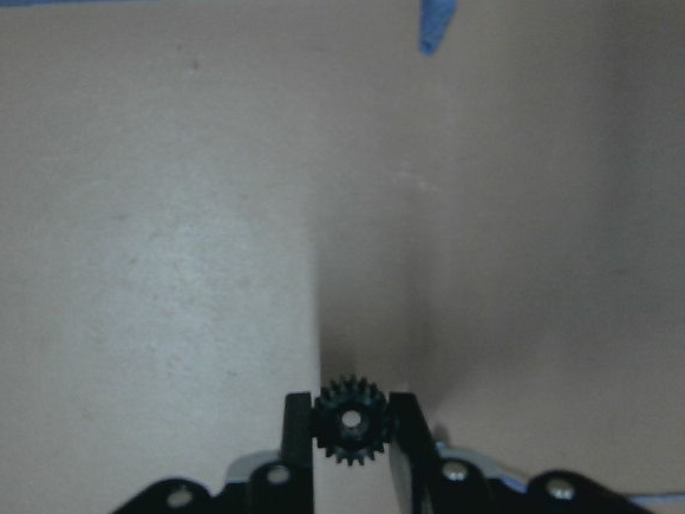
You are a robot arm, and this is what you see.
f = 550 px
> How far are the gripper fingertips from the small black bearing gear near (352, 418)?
The fingertips are 1.4 centimetres from the small black bearing gear near (352, 418).
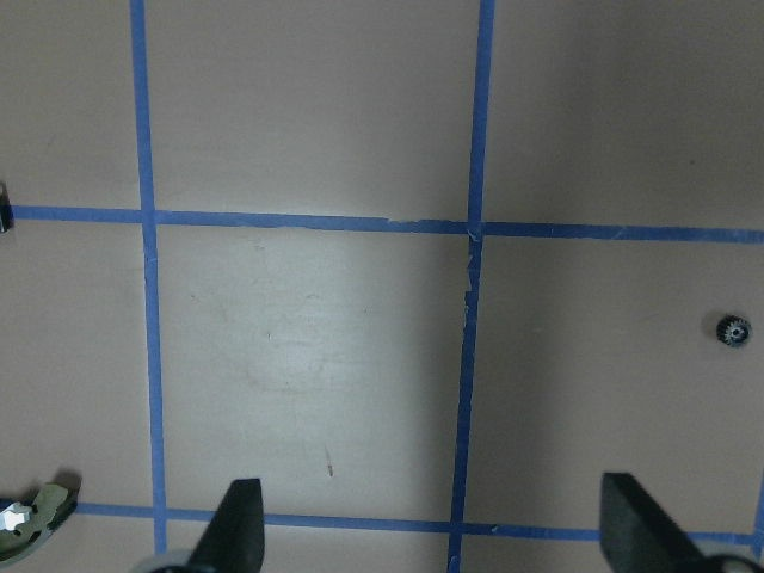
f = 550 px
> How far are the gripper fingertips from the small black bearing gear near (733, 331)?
The fingertips are 34.9 centimetres from the small black bearing gear near (733, 331).
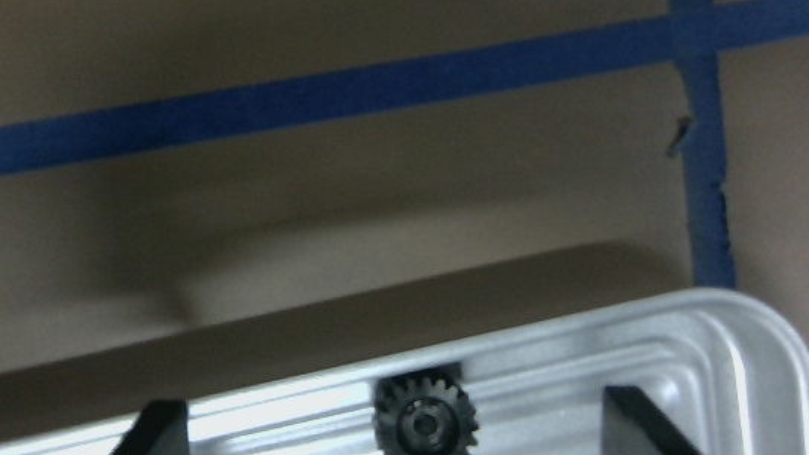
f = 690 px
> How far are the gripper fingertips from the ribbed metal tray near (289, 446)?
The fingertips are 2.4 centimetres from the ribbed metal tray near (289, 446).
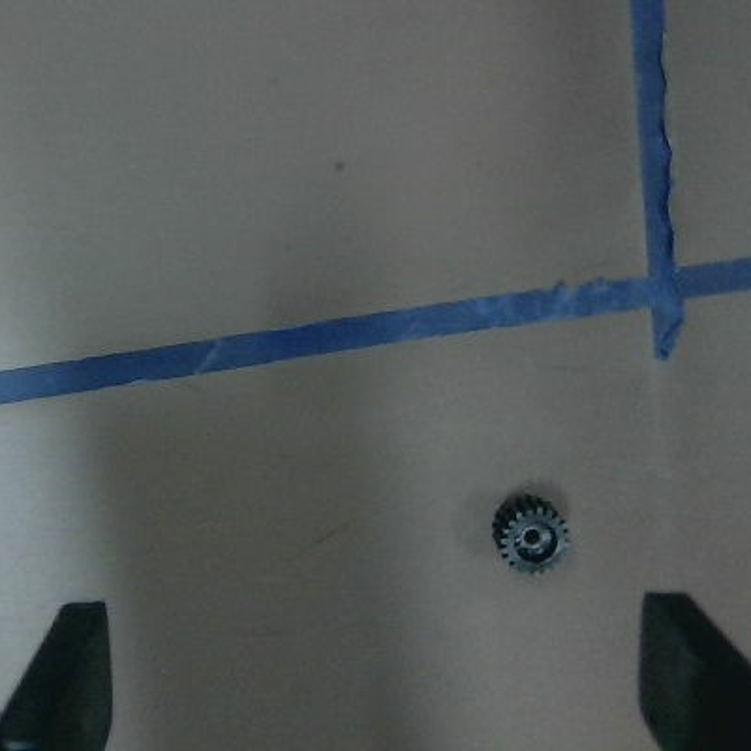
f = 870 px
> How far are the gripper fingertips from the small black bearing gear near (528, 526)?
The fingertips are 12.2 centimetres from the small black bearing gear near (528, 526).
